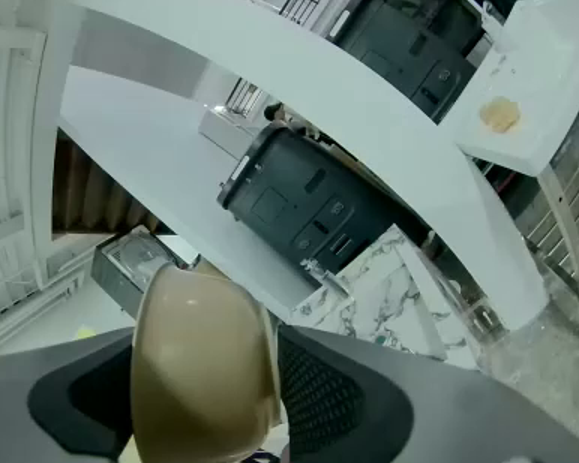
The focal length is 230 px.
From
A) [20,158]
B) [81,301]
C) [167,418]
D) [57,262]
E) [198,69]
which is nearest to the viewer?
[167,418]

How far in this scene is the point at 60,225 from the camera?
1644 mm

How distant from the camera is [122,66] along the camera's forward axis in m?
2.621

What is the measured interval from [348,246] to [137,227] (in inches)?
74.28

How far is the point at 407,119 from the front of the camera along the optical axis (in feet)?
1.841

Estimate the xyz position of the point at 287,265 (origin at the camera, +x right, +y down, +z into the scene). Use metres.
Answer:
(-0.011, 0.219, 1.461)

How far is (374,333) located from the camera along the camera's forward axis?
2.135ft

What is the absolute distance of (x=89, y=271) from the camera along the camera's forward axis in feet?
8.257

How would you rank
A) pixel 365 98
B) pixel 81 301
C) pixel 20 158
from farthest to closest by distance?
pixel 81 301
pixel 20 158
pixel 365 98

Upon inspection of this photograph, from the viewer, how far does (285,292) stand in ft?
4.183

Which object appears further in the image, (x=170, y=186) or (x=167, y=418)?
(x=170, y=186)

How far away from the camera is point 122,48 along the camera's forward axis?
2.383 m

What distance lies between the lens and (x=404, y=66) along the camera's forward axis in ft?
2.555

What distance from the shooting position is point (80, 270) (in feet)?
7.562

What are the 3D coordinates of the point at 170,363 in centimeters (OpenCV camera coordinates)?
(-4.7, 5.7, 7.9)

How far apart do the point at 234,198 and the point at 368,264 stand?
713mm

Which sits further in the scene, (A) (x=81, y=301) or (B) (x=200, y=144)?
(A) (x=81, y=301)

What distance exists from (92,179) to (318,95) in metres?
2.249

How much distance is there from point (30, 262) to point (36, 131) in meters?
1.659

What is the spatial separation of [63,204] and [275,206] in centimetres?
219.4

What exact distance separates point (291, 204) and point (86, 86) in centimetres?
242.1

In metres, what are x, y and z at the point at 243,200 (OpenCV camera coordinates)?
(-0.221, -0.156, 1.097)

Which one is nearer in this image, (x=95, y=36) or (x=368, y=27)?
(x=368, y=27)
